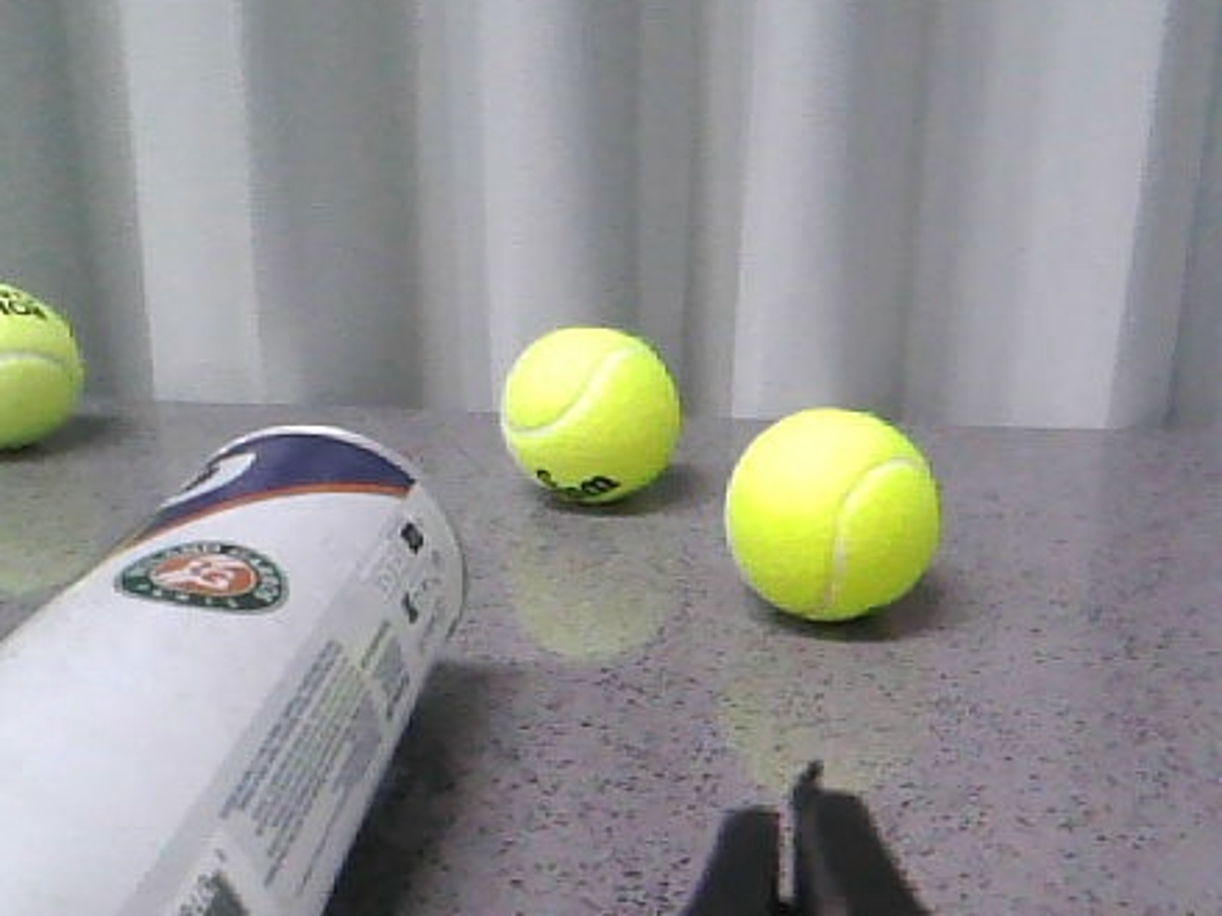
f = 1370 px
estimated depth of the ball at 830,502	0.40 m
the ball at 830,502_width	0.07 m
